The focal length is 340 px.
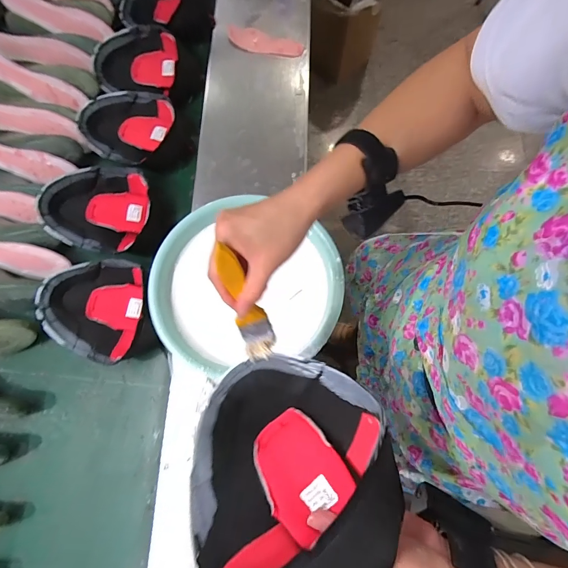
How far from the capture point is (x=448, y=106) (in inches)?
12.50

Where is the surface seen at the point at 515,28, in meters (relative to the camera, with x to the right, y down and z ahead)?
(0.166, -0.183, 0.242)

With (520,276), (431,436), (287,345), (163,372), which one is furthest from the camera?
(163,372)

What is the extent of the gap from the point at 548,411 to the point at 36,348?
777 mm

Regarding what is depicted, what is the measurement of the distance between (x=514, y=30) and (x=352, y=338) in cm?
112.9

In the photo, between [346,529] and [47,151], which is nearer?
[346,529]

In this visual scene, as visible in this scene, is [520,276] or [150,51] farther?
[150,51]

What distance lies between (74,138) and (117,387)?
51.8 centimetres

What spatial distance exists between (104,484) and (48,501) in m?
0.10

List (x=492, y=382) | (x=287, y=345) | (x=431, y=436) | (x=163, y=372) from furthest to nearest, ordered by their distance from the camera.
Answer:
(x=163, y=372), (x=287, y=345), (x=431, y=436), (x=492, y=382)

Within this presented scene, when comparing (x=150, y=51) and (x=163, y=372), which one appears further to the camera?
(x=150, y=51)

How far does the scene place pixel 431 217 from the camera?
1489 millimetres

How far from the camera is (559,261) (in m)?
0.17

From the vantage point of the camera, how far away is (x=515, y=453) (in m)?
0.22

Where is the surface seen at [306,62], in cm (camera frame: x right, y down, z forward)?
(5.5, -54.9, 83.9)

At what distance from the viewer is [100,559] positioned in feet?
1.86

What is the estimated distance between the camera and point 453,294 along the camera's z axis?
266mm

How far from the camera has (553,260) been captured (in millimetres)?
176

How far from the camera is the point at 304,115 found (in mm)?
793

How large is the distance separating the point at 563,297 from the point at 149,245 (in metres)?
0.68

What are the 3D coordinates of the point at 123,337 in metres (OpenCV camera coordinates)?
(-0.298, 0.100, 0.628)

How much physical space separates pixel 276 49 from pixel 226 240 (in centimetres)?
74.3

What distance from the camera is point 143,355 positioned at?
650 millimetres
